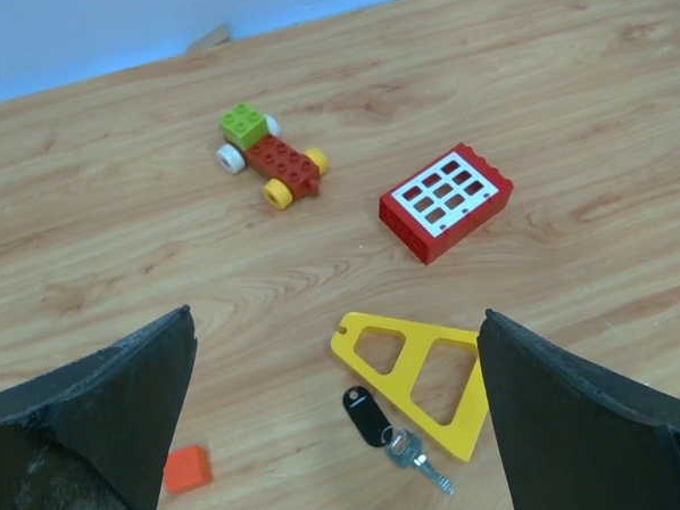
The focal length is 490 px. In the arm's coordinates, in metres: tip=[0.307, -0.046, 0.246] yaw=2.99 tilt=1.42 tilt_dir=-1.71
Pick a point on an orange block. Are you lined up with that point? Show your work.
Orange block: pixel (185, 467)
Going straight down, the gripper lands at: (362, 451)
Offset right in the image ≈ -0.118 m
Offset up in the image ≈ -0.014 m
Image right, in the arm's axes = (cos(yaw), sin(yaw)) = (cos(2.99), sin(2.99)) = (-0.989, 0.151)
Image up, in the arm's axes = (-sin(yaw), cos(yaw)) = (-0.151, -0.989)
Move = offset right × image right + offset up × image up = -0.118 × (-0.989, 0.151) + (-0.014) × (-0.151, -0.989) = (0.119, -0.004) m
Target = tip + move = (0.307, -0.046) + (0.119, -0.004) = (0.426, -0.050) m
Distance to move = √(0.119² + (-0.004)²) = 0.119 m
Lined up (within 0.02 m)? 0.119 ≥ 0.02, so no
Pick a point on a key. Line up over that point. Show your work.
Key: pixel (404, 450)
Going straight down, the gripper lands at: (362, 451)
Offset right in the image ≈ 0.030 m
Offset up in the image ≈ 0.001 m
Image right, in the arm's axes = (cos(yaw), sin(yaw)) = (cos(2.99), sin(2.99)) = (-0.989, 0.151)
Image up, in the arm's axes = (-sin(yaw), cos(yaw)) = (-0.151, -0.989)
Move = offset right × image right + offset up × image up = 0.030 × (-0.989, 0.151) + 0.001 × (-0.151, -0.989) = (-0.030, 0.004) m
Target = tip + move = (0.307, -0.046) + (-0.030, 0.004) = (0.277, -0.042) m
Distance to move = √((-0.030)² + 0.004²) = 0.030 m
Already lined up (within 0.02 m)? 0.030 ≥ 0.02, so no
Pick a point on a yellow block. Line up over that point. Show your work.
Yellow block: pixel (457, 436)
Going straight down, the gripper lands at: (362, 451)
Offset right in the image ≈ 0.067 m
Offset up in the image ≈ 0.007 m
Image right, in the arm's axes = (cos(yaw), sin(yaw)) = (cos(2.99), sin(2.99)) = (-0.989, 0.151)
Image up, in the arm's axes = (-sin(yaw), cos(yaw)) = (-0.151, -0.989)
Move = offset right × image right + offset up × image up = 0.067 × (-0.989, 0.151) + 0.007 × (-0.151, -0.989) = (-0.067, 0.003) m
Target = tip + move = (0.307, -0.046) + (-0.067, 0.003) = (0.240, -0.043) m
Distance to move = √((-0.067)² + 0.003²) = 0.067 m
Already lined up (within 0.02 m)? 0.067 ≥ 0.02, so no
